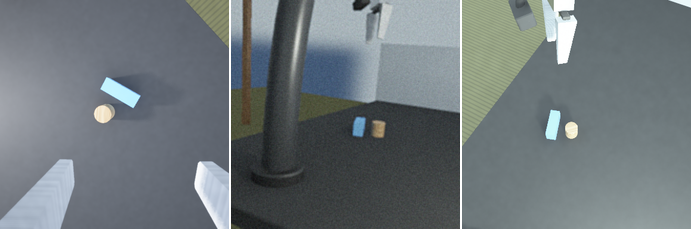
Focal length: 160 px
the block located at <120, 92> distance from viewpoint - 313 mm.
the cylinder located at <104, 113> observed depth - 323 mm.
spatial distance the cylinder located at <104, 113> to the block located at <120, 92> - 52 mm.
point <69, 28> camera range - 350 mm.
